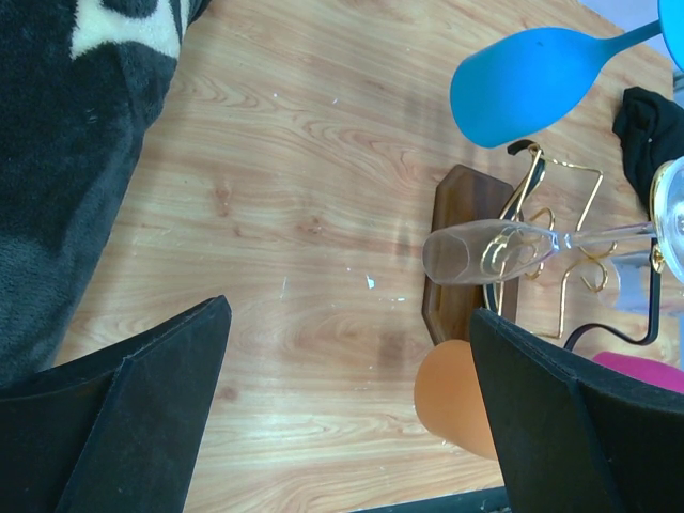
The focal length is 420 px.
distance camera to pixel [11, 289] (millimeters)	168
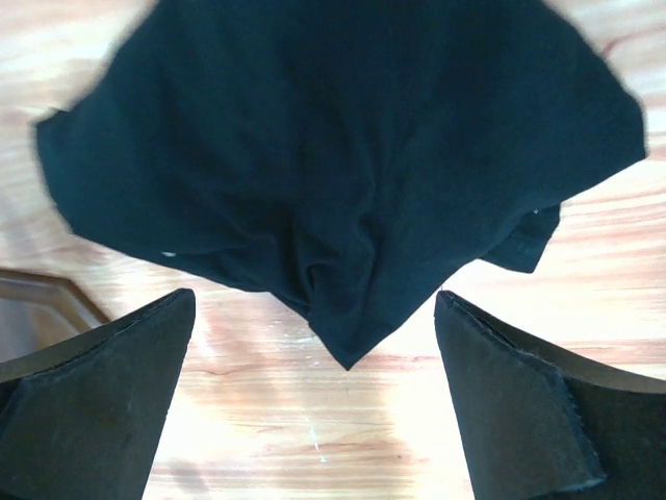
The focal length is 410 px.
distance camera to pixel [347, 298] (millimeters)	212
